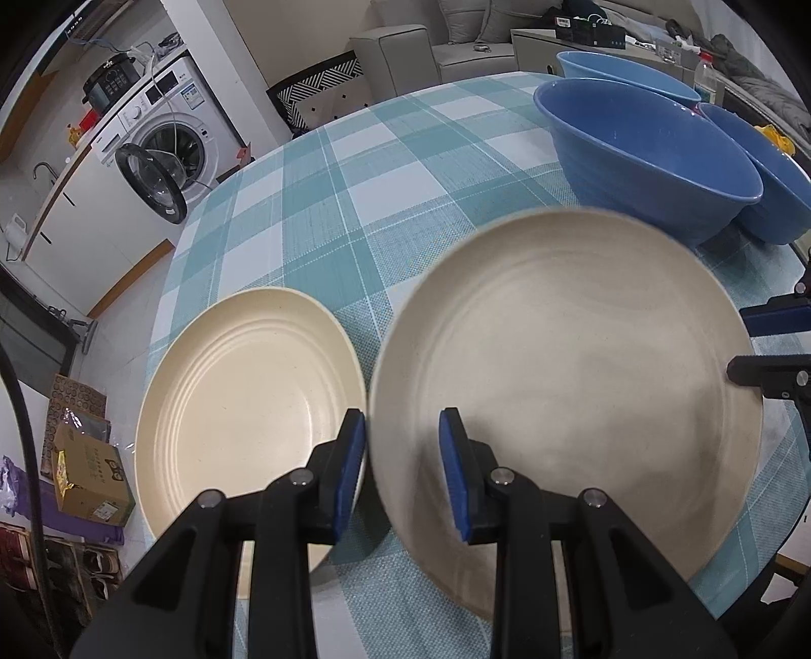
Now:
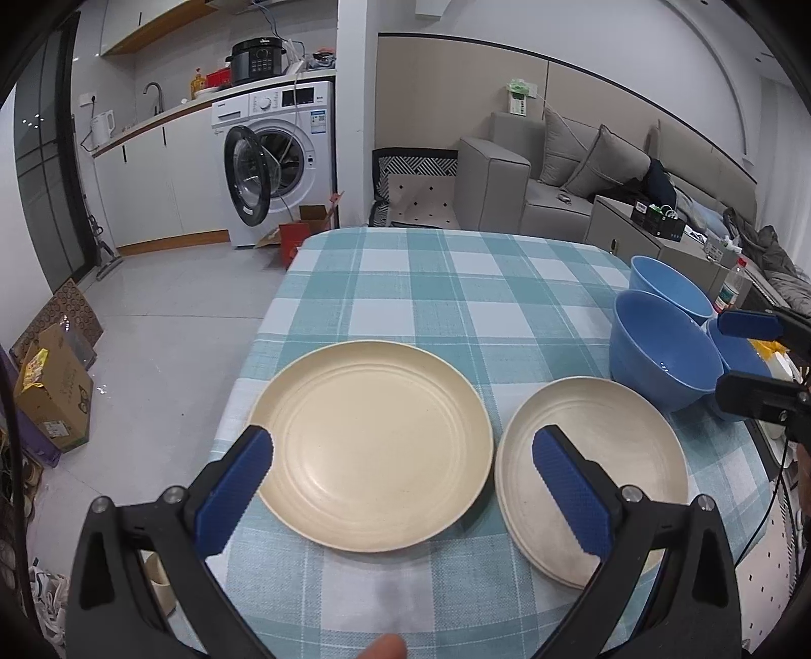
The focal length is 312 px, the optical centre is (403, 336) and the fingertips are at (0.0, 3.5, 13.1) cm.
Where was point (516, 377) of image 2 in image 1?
[426, 261]
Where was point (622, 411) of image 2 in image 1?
[617, 255]
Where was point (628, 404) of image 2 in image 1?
[625, 244]
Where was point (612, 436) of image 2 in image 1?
[610, 305]
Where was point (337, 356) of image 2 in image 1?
[192, 341]
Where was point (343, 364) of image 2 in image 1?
[203, 347]
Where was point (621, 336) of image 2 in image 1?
[573, 141]
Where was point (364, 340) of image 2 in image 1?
[215, 304]
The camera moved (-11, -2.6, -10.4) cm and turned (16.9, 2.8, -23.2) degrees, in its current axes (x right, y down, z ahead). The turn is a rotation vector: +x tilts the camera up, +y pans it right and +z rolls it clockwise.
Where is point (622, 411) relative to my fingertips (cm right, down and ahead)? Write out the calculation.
In image 1: (617, 255)
Lens distortion: too large to triangulate
Depth ≈ 25.5 cm
Right of the camera ≈ 22.6 cm
Down from the camera ≈ 7.7 cm
From the fingertips = (right, down, depth) − fingertips = (22.6, 7.7, 25.5) − (0.0, 3.5, 13.1) = (22.6, 4.2, 12.4) cm
Between the fingers? no
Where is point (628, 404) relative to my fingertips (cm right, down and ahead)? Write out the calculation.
In image 1: (625, 244)
Lens distortion: too large to triangulate
Depth ≈ 25.2 cm
Right of the camera ≈ 23.0 cm
Down from the camera ≈ 6.9 cm
From the fingertips = (right, down, depth) − fingertips = (23.0, 6.9, 25.2) − (0.0, 3.5, 13.1) = (23.0, 3.4, 12.1) cm
Between the fingers? no
